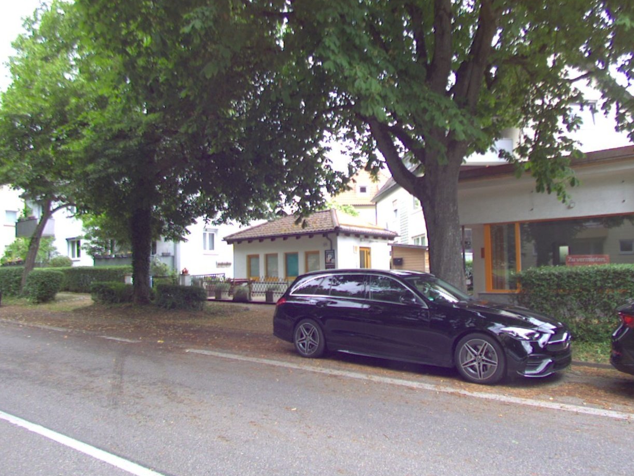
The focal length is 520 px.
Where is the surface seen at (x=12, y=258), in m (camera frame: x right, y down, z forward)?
(-21.73, 1.43, 36.62)

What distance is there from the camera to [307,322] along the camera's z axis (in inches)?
329

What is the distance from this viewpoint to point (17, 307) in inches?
809

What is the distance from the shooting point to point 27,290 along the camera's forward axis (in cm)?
2161

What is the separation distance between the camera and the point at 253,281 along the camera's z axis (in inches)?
940

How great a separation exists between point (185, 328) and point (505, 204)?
9.29 m

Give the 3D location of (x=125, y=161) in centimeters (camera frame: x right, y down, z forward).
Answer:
(-506, -196, 1372)

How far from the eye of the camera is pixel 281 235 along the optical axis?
2228 cm

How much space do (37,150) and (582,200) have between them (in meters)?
15.3

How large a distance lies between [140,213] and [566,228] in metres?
14.4

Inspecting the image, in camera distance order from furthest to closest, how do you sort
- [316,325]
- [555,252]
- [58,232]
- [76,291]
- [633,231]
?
[58,232], [76,291], [555,252], [633,231], [316,325]

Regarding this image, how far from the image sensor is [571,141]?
30.7 feet

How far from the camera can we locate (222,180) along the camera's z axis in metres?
17.0

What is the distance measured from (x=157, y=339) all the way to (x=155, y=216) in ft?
31.4

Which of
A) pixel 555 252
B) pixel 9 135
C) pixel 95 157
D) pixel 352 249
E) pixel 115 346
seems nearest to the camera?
pixel 115 346

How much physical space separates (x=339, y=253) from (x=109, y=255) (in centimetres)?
1340

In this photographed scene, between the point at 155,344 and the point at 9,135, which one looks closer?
the point at 155,344

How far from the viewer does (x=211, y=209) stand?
19503mm

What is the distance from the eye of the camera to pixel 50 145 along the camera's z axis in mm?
13627

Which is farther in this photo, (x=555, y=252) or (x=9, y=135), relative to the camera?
(x=555, y=252)

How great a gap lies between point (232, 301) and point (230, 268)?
30.1ft

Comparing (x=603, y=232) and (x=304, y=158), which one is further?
(x=603, y=232)

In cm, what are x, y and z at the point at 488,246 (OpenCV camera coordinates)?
(490, 24, 1495)
